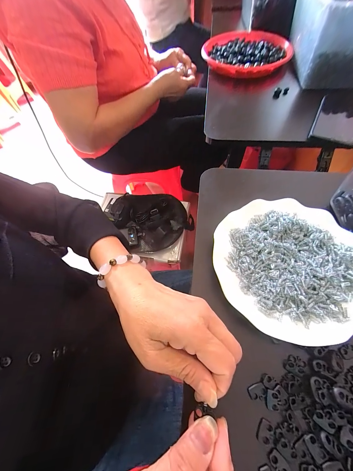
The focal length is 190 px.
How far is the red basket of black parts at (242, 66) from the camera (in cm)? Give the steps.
Endpoints: (201, 54), (293, 52)
Real size ≈ 26.3 cm
Size in the image = √((293 - 201)² + (54 - 52)²) = 92 px
Distance = focal length × real size / size in the image = 190 × 26.3 / 92 = 54.3 cm
